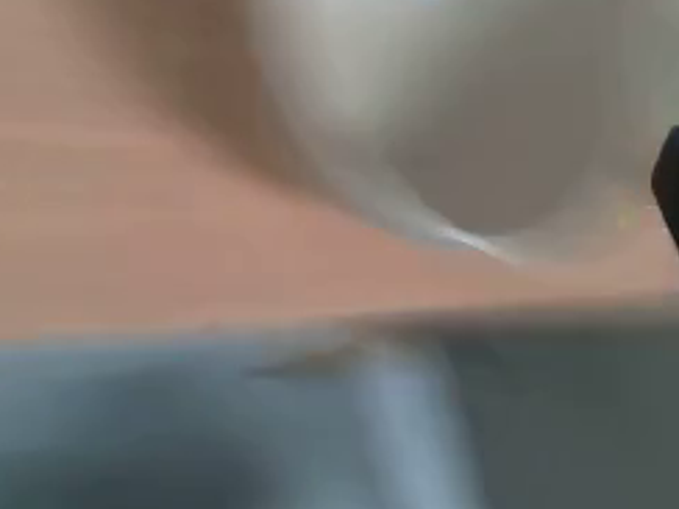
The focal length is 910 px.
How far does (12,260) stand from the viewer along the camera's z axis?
0.236 meters

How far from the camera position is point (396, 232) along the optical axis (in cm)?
30.4

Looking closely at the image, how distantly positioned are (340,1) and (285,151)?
6.4 cm

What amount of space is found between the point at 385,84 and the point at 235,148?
6.6 centimetres

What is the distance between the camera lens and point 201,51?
11.08 inches

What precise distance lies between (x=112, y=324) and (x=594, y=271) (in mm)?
187

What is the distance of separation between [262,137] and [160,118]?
1.37 inches

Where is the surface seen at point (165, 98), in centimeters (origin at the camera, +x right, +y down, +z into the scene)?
(-5.3, -4.8, 27.1)

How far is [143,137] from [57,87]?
0.029m

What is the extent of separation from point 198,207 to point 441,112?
0.340ft

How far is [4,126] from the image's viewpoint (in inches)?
9.53

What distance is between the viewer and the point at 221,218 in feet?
0.890

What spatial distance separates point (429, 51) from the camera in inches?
13.00

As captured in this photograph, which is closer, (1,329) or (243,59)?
(1,329)

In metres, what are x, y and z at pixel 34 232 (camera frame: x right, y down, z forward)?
(-0.083, -0.006, 0.240)

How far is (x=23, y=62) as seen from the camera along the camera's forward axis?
249 mm

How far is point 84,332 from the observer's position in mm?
241

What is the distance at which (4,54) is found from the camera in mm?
247

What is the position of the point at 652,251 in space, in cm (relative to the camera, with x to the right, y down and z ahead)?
(12.2, -0.2, 36.7)
